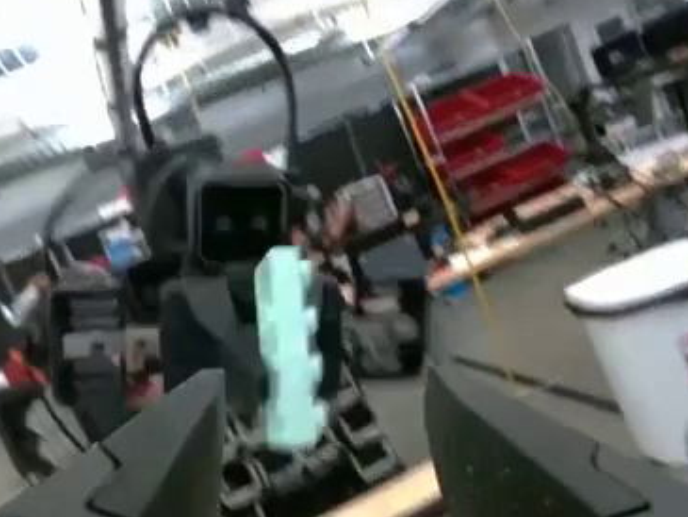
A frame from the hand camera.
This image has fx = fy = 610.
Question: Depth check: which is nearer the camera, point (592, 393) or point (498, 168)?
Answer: Point (592, 393)

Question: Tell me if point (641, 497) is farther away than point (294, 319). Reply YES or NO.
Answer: NO

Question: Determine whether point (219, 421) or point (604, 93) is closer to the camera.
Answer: Point (219, 421)

